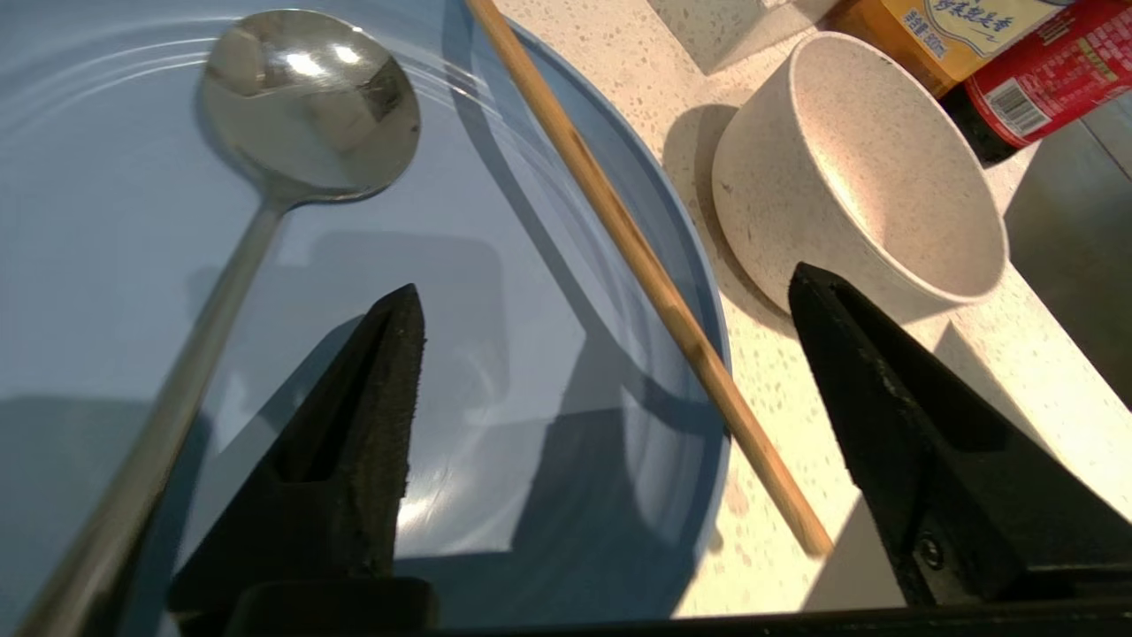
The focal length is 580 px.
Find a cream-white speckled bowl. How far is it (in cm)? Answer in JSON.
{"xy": [811, 169], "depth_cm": 17.3}
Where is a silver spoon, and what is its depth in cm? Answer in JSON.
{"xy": [312, 109], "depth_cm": 14.7}
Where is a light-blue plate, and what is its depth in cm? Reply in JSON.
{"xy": [568, 458], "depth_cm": 15.5}
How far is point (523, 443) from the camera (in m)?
0.15
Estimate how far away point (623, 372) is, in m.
0.17
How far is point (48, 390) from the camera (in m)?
0.11
